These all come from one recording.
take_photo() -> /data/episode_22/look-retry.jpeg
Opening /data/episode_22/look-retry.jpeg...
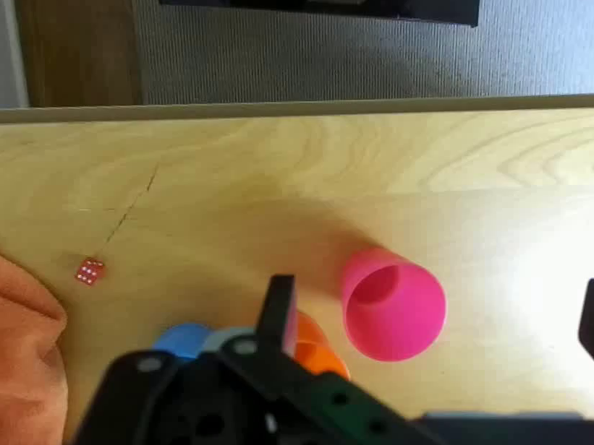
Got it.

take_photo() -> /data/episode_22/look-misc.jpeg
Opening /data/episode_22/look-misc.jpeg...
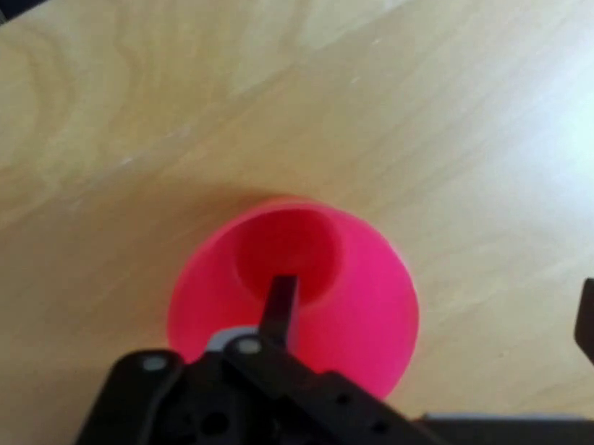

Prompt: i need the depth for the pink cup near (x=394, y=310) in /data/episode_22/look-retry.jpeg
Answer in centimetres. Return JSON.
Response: {"result_cm": 45.0}

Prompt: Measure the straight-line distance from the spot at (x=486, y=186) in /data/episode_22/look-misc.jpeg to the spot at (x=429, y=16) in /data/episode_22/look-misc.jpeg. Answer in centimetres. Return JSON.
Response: {"result_cm": 8.0}

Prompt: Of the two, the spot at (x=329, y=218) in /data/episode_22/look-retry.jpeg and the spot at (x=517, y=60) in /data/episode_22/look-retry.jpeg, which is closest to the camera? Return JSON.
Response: {"result": "spot at (x=329, y=218) in /data/episode_22/look-retry.jpeg"}

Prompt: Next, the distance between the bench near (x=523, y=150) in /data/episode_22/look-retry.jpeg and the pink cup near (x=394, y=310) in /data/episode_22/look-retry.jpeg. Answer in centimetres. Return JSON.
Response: {"result_cm": 17.5}

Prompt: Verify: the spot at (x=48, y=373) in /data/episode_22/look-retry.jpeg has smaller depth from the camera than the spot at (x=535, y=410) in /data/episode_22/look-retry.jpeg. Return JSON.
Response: {"result": true}

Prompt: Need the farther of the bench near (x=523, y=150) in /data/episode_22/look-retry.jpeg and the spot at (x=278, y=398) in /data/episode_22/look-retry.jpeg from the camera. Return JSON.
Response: {"result": "bench near (x=523, y=150) in /data/episode_22/look-retry.jpeg"}

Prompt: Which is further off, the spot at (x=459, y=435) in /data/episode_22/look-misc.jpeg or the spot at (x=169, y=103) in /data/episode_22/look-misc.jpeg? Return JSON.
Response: {"result": "spot at (x=169, y=103) in /data/episode_22/look-misc.jpeg"}

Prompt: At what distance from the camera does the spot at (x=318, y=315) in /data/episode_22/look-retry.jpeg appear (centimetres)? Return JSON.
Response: {"result_cm": 46.0}

